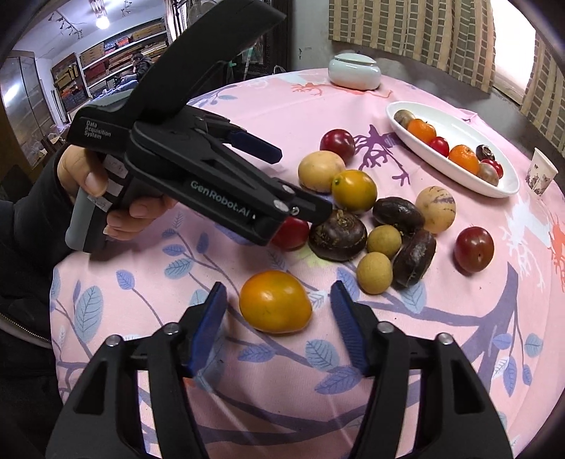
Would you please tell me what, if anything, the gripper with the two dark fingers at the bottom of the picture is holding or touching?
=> It does not appear to be holding anything, though a small round orange item sits between its open fingers.
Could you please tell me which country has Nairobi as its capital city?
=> Kenya
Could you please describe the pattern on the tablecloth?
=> Branches with blue leaves on pink
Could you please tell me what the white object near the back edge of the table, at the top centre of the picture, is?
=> A small lidded pot
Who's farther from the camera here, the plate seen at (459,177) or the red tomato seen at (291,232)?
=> the plate
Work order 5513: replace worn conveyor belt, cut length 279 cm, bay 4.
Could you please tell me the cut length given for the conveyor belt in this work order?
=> The cut length given for the conveyor belt is 279 cm.
